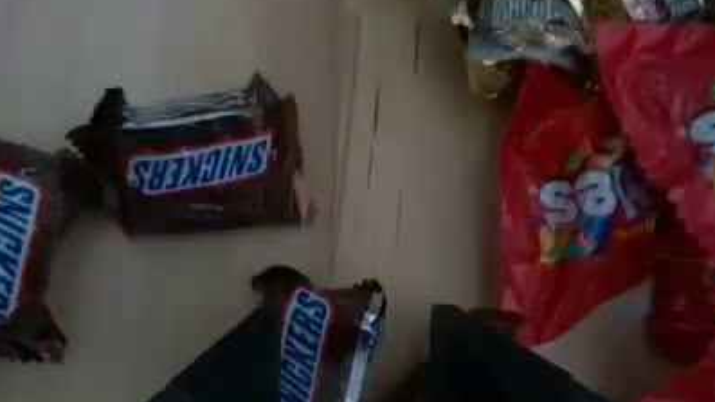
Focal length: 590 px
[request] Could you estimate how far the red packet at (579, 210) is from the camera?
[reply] Looks like 136 millimeters.
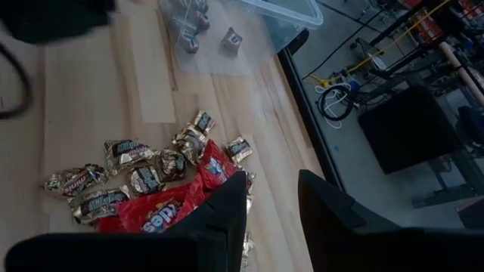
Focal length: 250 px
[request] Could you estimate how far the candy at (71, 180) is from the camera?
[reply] Looks like 219 millimeters.
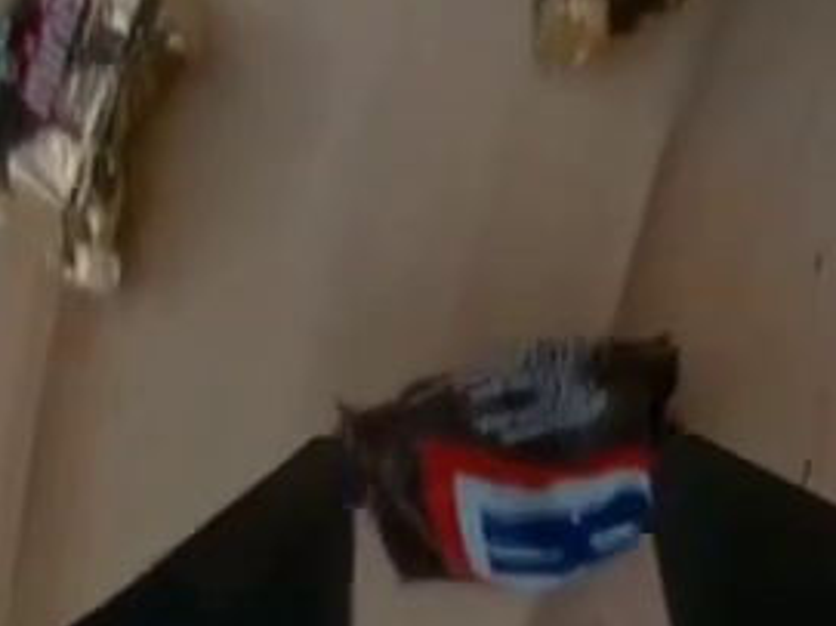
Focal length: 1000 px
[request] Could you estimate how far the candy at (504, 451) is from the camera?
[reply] Looks like 115 millimeters.
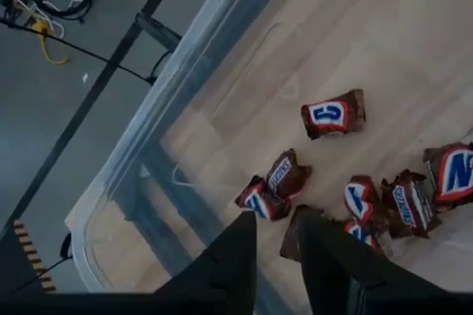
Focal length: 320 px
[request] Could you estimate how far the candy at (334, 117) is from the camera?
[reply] Looks like 249 millimeters.
